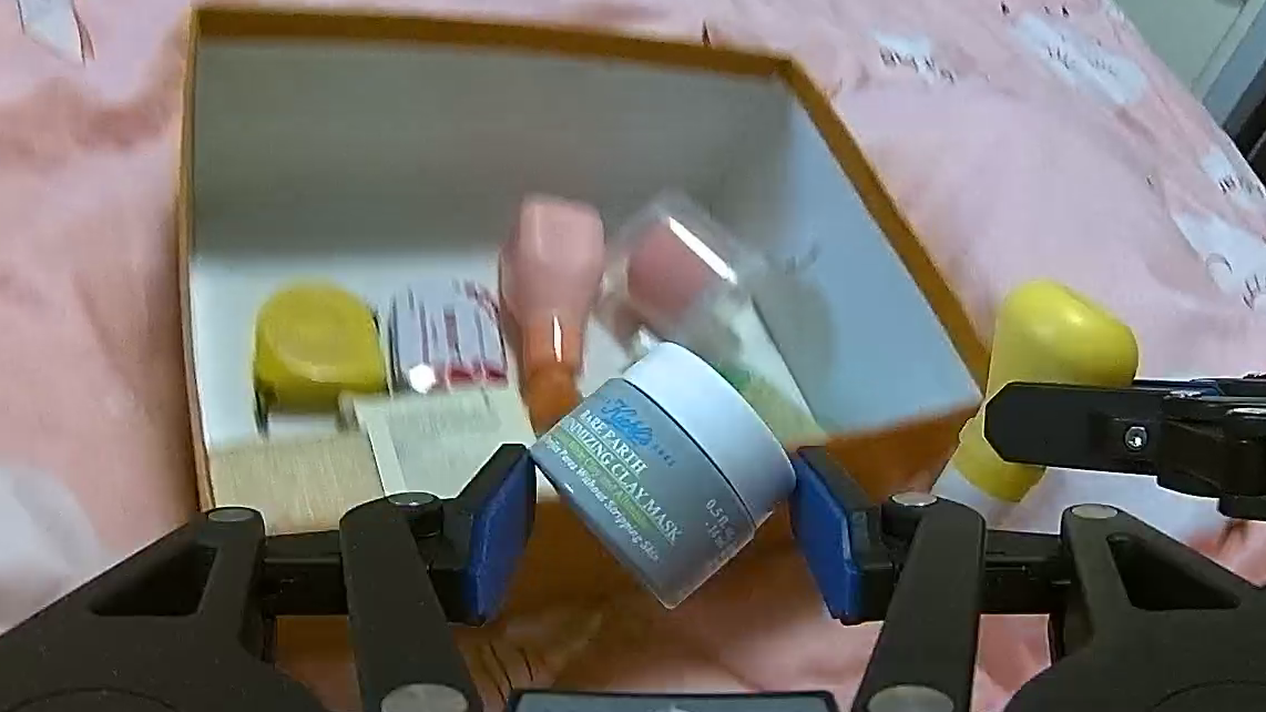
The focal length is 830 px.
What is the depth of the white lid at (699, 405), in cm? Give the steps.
Real size ≈ 3.3 cm
Endpoints: (649, 351), (784, 498)
Size in pixels = √((784 - 649)² + (498 - 351)²) = 200 px
Depth = focal length · real size / size in pixels = 830 · 3.3 / 200 = 13.7 cm
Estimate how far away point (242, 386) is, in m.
0.297
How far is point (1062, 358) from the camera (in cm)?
18.3
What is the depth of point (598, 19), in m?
0.567
